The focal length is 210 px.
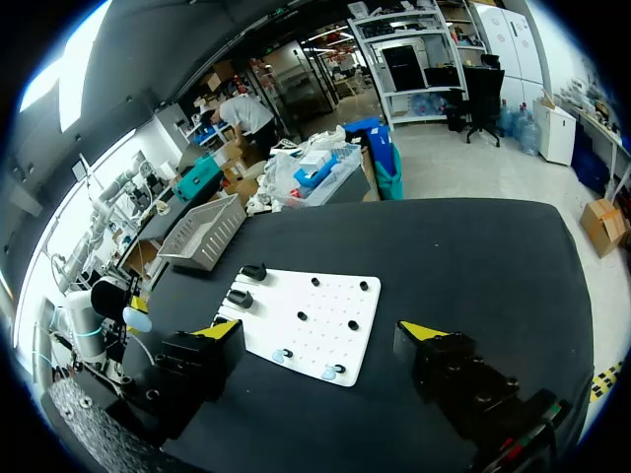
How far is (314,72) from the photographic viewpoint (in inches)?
148.30

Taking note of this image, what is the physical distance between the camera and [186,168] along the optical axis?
299.9 cm

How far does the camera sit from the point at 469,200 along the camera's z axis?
1.046ft

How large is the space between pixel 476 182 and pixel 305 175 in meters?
1.470

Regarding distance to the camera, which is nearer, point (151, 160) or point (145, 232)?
point (145, 232)

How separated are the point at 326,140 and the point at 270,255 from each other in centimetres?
83.7

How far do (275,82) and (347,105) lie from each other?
6.903 ft

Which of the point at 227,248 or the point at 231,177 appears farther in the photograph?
the point at 231,177

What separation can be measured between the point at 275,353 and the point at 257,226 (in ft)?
1.224

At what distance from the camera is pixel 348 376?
216 millimetres

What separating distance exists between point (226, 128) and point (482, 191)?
13.962 ft

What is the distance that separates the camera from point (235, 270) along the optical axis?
18.13 inches

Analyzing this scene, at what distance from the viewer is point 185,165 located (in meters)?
3.028

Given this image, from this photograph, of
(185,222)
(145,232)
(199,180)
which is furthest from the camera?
(145,232)

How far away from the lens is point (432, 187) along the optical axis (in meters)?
1.484

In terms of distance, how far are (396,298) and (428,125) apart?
3.072 meters

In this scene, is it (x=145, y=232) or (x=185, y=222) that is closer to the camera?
(x=185, y=222)

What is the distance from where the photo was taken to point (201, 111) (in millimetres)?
2965

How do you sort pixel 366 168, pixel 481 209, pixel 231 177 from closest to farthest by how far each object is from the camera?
1. pixel 481 209
2. pixel 366 168
3. pixel 231 177

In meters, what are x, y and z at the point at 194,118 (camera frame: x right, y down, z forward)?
(-2.777, -2.866, 3.343)

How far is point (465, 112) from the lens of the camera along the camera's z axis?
1.699 m

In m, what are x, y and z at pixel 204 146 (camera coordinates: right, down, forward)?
(-2.514, -2.213, 3.646)

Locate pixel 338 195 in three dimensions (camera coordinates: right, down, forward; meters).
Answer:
(0.071, -0.194, 0.758)
